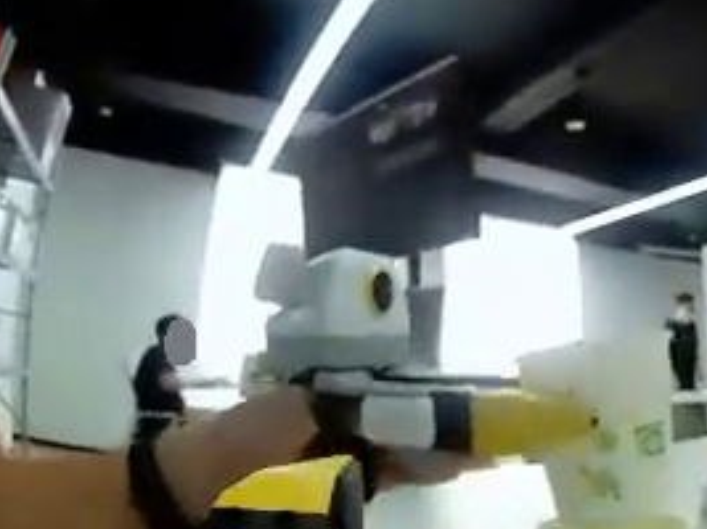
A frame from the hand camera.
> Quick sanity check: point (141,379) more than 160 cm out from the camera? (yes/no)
Yes
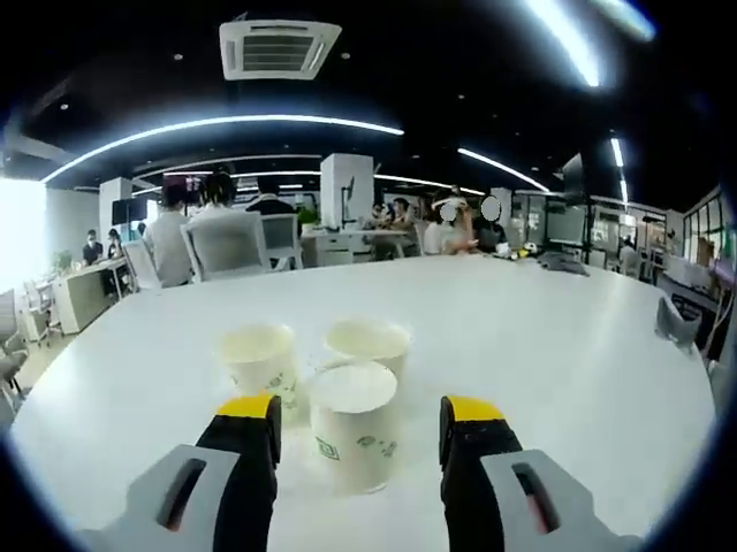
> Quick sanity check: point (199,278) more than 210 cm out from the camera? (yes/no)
No
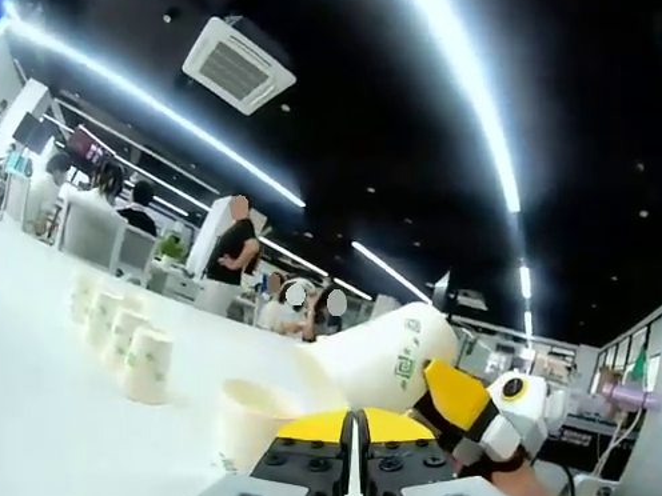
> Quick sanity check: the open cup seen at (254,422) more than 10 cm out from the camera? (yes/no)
Yes
